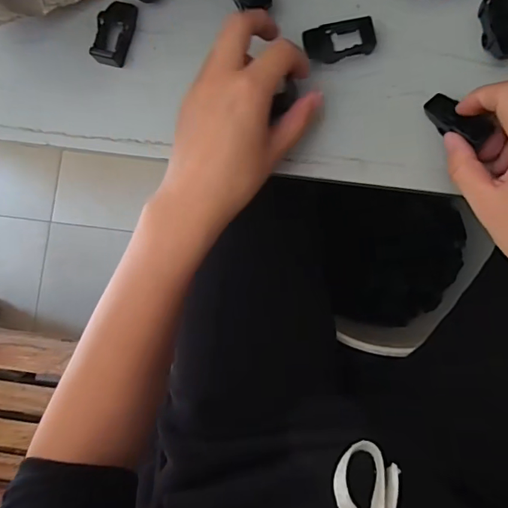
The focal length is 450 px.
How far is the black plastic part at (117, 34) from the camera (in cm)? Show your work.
Edge pixels: (121, 1), (106, 65)
Physical span: about 4.9 cm
Apparent span = sqrt((121 - 106)^2 + (65 - 1)^2) = 66 px
Distance = focal length * physical span / apparent span = 450 * 4.9 / 66 = 33.4 cm
